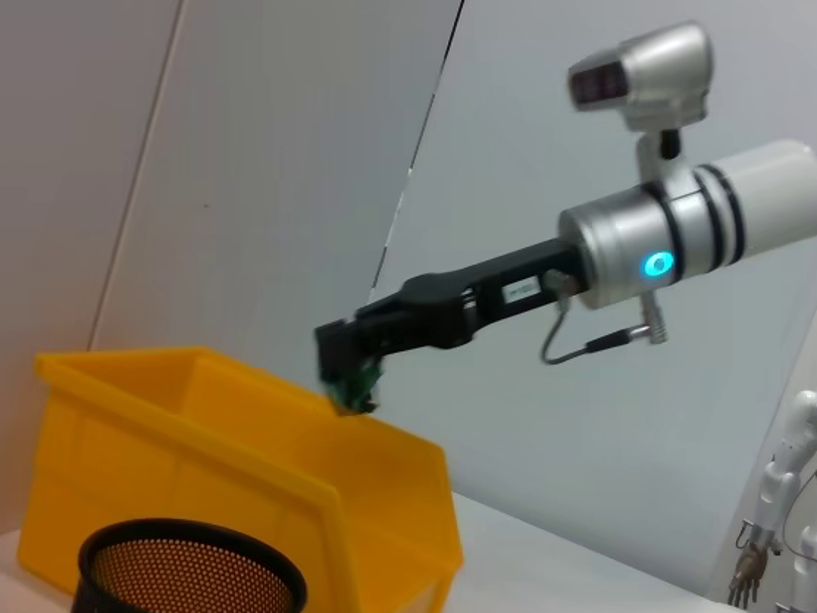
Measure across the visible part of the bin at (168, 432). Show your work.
Actual span ≈ 23.9 cm
Edges: (41, 434), (443, 606)
Span in pixels = √((443 - 41)² + (606 - 434)²) = 437 px
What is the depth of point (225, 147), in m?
0.59
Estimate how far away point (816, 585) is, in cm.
174.7
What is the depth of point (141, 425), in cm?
44.6
